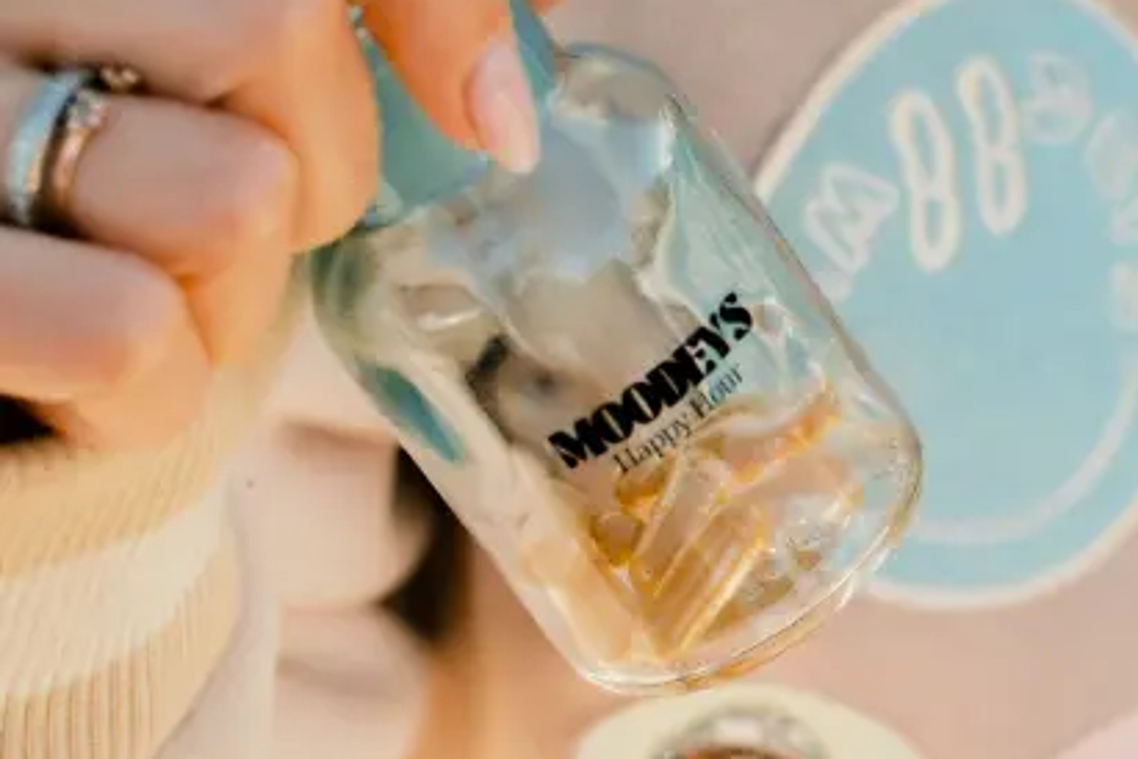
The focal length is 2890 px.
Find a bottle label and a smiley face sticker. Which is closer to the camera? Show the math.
Bottle label: pixel (663, 397), depth ~ 31.3 cm
Smiley face sticker: pixel (1009, 267), depth ~ 39.6 cm
Comparison: 31.3 < 39.6
Answer: bottle label
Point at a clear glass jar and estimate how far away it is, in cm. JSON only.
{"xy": [621, 367], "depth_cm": 31.6}
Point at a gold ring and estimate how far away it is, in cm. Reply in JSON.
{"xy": [70, 153], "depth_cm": 27.7}
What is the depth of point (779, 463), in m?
0.331
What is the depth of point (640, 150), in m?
0.326
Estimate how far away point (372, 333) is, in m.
0.322
